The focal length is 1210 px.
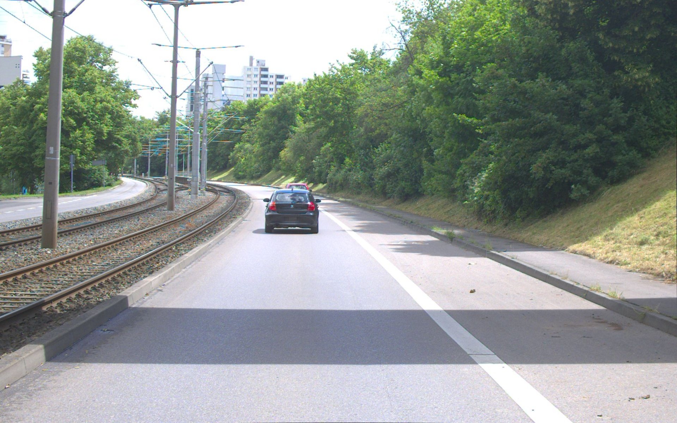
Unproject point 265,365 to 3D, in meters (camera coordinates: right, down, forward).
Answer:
(-0.63, 1.41, 10.81)

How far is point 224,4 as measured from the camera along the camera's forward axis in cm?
5823

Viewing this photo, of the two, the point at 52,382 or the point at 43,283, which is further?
the point at 43,283

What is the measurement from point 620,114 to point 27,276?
17281 millimetres

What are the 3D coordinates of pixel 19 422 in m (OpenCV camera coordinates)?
(-2.11, 1.42, 8.03)

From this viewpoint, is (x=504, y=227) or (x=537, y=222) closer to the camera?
(x=537, y=222)

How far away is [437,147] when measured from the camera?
58.9 m

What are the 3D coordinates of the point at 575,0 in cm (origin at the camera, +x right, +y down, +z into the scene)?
(632, -542, 3188)

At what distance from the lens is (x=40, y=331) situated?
13.5 meters

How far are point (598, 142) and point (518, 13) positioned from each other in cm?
1294

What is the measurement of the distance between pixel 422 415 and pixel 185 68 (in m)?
51.0

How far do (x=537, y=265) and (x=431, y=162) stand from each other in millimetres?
39336

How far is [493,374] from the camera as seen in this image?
1036 centimetres

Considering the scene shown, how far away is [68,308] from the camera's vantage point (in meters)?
16.0

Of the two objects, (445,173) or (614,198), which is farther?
(445,173)

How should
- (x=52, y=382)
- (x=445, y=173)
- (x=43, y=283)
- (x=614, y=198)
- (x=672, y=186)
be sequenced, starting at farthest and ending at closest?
(x=445, y=173) > (x=614, y=198) > (x=672, y=186) > (x=43, y=283) > (x=52, y=382)

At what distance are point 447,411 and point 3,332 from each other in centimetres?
612

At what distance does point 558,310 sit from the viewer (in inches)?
633

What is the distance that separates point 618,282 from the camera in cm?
1903

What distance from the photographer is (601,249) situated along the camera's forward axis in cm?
2501

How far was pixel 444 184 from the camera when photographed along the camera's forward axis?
2057 inches

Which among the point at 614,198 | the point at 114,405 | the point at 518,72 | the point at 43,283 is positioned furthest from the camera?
the point at 518,72

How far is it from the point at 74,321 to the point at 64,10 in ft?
52.2
